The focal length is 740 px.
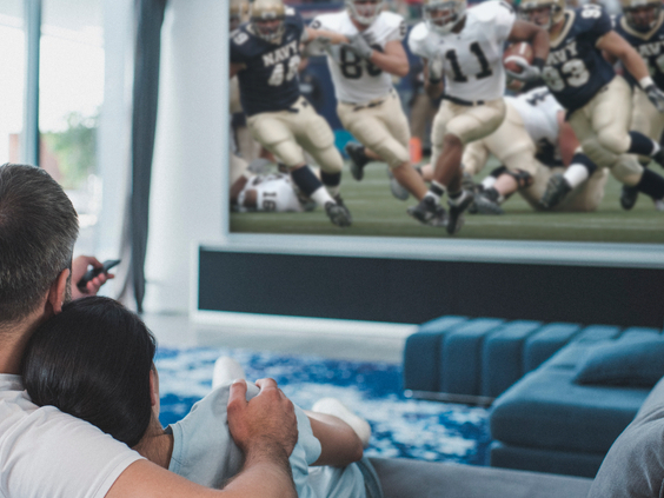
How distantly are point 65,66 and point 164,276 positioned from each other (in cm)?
225

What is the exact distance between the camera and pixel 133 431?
1122mm

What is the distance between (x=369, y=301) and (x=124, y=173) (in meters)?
2.70

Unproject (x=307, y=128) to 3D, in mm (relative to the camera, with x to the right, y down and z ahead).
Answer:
(-221, -1094, 6770)

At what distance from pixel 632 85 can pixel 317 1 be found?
109 inches

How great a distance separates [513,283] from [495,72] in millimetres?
1714

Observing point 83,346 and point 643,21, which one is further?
point 643,21

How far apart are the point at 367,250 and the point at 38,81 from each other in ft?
10.6

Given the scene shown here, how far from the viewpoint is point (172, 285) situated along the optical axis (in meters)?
7.59

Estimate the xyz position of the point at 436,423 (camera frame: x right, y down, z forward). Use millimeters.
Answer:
(524, 878, 3758)

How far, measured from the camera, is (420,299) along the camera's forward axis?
635 cm

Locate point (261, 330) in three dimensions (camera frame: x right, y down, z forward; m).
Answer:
(-0.64, 0.74, 6.81)

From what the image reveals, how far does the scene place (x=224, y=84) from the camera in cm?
716

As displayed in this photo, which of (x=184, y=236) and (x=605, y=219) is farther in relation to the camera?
(x=184, y=236)

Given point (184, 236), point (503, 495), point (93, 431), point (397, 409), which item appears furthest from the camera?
point (184, 236)

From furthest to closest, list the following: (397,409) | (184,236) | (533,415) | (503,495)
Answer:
1. (184,236)
2. (397,409)
3. (533,415)
4. (503,495)

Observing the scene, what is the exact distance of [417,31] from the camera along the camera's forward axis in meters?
6.28

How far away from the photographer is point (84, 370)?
1.05 meters

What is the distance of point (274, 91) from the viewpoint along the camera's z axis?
6874 mm

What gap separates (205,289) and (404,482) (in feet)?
18.3

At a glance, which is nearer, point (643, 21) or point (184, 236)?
point (643, 21)

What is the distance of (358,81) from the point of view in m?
6.54

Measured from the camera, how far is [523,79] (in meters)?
5.97
